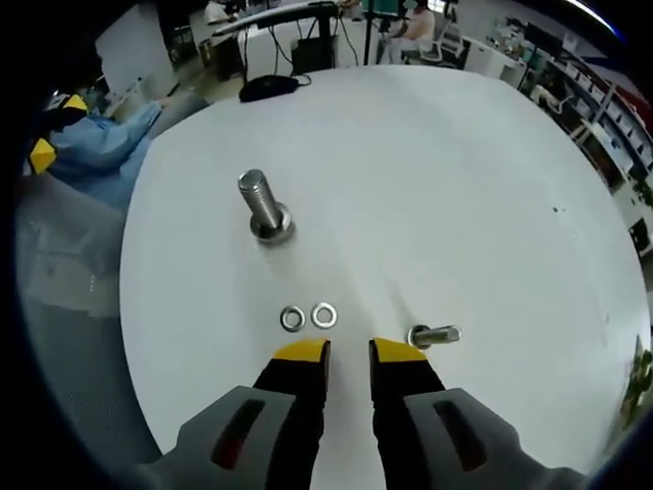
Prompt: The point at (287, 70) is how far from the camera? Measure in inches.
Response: About 53.3 in

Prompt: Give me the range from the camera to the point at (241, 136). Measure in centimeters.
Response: About 25.3 cm

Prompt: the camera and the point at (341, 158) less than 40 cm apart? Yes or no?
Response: Yes

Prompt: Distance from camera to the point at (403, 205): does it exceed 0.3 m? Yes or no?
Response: No

